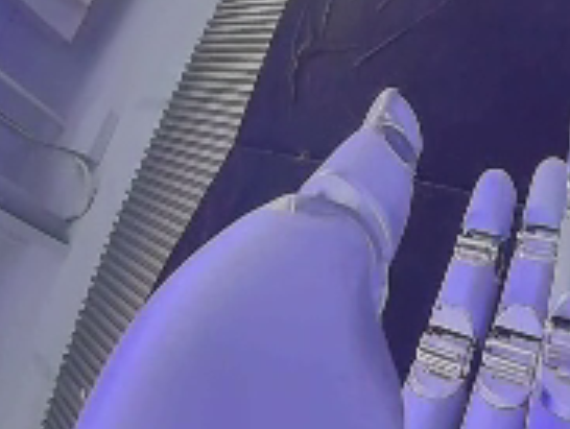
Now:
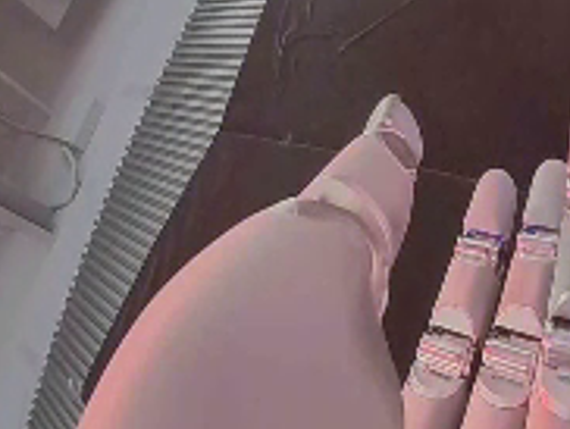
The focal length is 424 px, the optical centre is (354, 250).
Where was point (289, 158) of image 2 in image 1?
[304, 173]
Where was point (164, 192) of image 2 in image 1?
[177, 205]
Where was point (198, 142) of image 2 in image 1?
[212, 155]
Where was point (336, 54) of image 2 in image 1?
[351, 70]
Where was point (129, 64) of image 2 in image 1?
[144, 77]
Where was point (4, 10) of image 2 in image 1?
[19, 23]
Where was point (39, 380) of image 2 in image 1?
[51, 390]
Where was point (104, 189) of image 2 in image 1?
[118, 201]
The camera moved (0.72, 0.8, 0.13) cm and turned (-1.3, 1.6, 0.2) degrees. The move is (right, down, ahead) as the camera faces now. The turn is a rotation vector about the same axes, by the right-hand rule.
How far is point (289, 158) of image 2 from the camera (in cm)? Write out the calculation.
Match in image 1: (304, 173)
Lens distortion: too large to triangulate
Estimated depth ~ 105.6 cm
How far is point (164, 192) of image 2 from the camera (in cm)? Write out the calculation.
Match in image 1: (177, 205)
Lens distortion: too large to triangulate
Estimated depth ~ 130.8 cm
